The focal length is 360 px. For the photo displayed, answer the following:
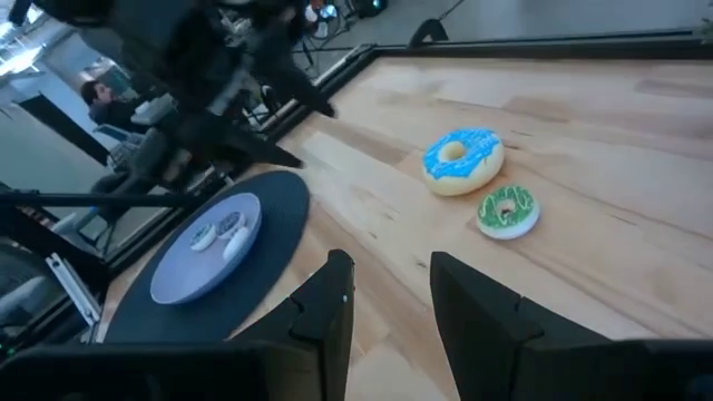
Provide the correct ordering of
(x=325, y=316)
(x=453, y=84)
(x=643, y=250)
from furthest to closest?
(x=453, y=84)
(x=643, y=250)
(x=325, y=316)

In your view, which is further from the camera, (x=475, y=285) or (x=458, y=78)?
(x=458, y=78)

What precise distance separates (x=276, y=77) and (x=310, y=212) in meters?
0.24

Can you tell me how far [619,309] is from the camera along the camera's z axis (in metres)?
0.21

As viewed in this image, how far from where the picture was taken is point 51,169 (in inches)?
120.31

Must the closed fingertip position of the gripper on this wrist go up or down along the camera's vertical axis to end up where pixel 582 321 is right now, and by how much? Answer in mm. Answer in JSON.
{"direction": "down", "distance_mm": 55}

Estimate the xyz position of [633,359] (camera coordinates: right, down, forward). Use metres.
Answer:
(0.029, 0.016, 0.037)

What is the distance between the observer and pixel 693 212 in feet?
0.76

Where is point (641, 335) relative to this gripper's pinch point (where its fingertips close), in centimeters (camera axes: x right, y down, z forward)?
(14.9, 5.6, 9.2)

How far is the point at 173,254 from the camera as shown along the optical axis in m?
0.58

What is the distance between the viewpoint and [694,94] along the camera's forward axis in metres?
0.29

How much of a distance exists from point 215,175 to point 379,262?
0.52 m

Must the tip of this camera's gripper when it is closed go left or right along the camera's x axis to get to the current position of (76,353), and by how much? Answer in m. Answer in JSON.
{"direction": "left", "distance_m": 0.038}

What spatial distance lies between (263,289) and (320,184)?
0.18 metres

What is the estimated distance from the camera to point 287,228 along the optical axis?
0.48 metres

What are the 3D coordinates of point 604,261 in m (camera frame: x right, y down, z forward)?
(0.165, 0.039, 0.240)

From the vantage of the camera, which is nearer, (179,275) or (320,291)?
(320,291)

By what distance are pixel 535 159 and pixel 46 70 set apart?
12.850ft

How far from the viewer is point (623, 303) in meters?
0.22

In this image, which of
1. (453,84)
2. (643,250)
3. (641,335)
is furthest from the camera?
(453,84)

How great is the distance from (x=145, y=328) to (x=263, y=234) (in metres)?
0.21

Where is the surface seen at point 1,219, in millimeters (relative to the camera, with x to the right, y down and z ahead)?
(-603, 29, 608)

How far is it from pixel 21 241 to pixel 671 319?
87.4 centimetres

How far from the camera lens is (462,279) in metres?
0.09

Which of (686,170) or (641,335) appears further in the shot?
(686,170)

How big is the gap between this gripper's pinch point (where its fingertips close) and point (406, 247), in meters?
0.24

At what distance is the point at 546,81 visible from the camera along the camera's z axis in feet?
1.35
